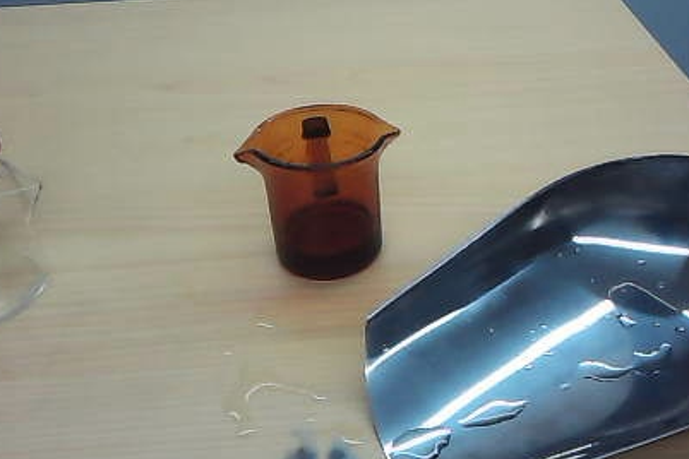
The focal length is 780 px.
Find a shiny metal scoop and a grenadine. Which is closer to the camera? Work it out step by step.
Shiny metal scoop: pixel (609, 326), depth ≈ 30.1 cm
Grenadine: pixel (329, 249), depth ≈ 34.1 cm
Compare the depths: 30.1 < 34.1
Answer: shiny metal scoop
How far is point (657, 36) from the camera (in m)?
1.888
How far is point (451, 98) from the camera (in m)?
0.498
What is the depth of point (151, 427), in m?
0.281
